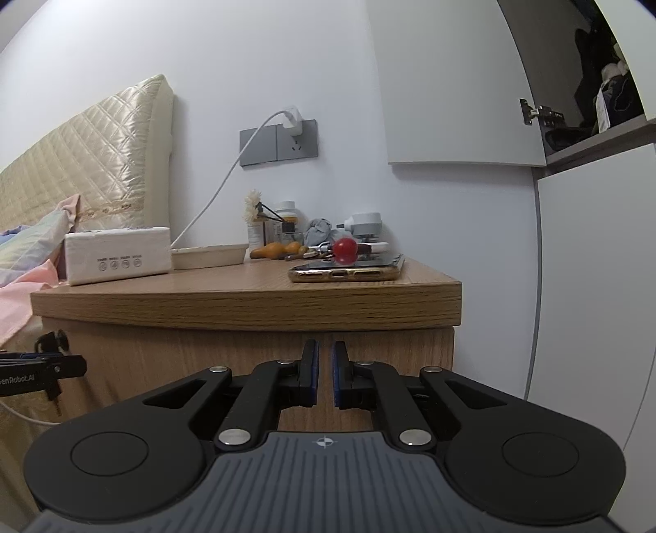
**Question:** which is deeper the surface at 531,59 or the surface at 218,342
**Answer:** surface at 531,59

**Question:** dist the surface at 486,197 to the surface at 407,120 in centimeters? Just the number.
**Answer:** 22.3

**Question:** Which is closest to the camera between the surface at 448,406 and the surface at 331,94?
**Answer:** surface at 448,406

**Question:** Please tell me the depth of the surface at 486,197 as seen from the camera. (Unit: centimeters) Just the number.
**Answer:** 55.0

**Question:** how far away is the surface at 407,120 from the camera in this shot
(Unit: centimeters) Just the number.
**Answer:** 53.9

